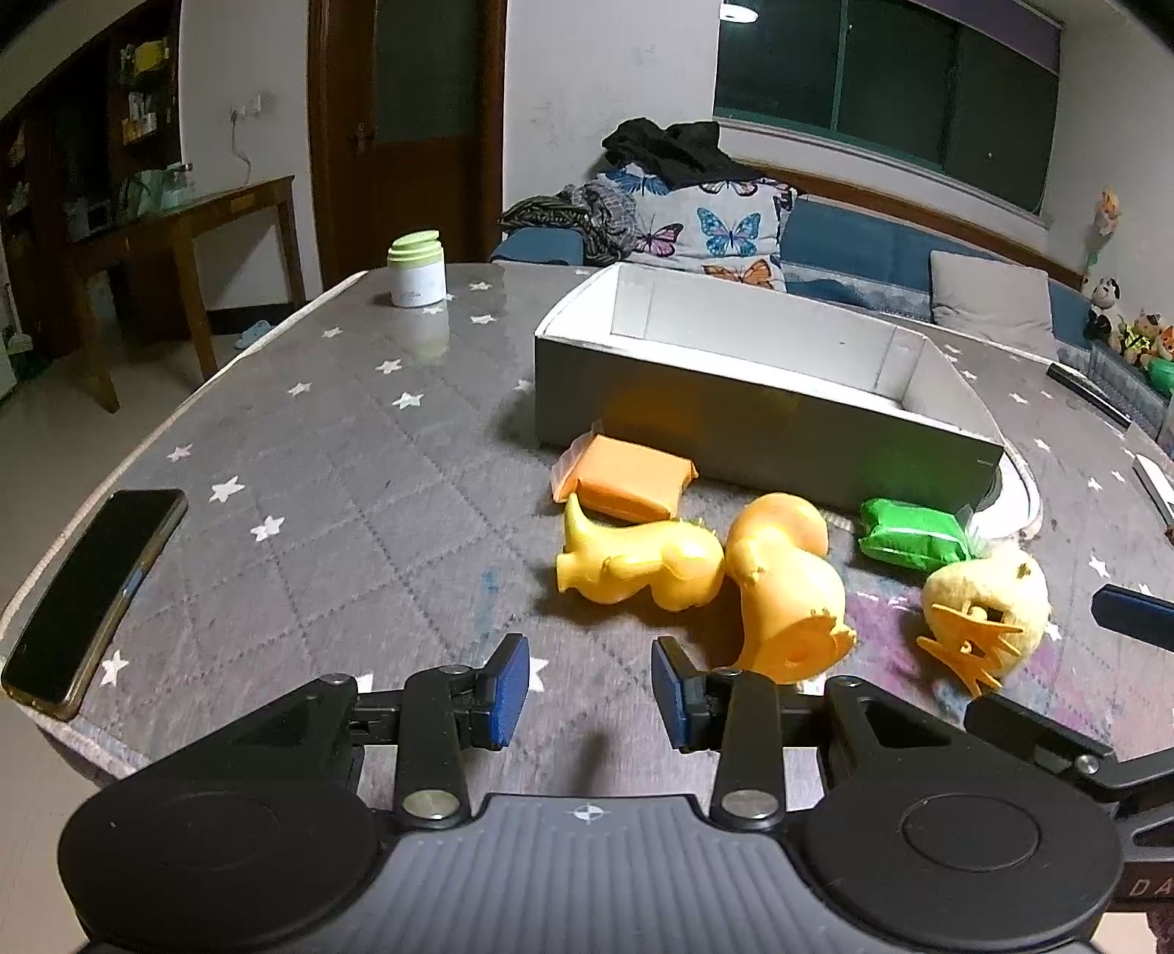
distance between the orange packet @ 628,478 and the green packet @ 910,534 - 150 millimeters.
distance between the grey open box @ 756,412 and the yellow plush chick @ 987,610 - 153 millimeters.
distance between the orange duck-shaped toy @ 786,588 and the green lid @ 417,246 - 504 millimeters.
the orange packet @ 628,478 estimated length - 67 millimeters.
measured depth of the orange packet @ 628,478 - 274 millimeters.
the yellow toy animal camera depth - 212 millimeters.
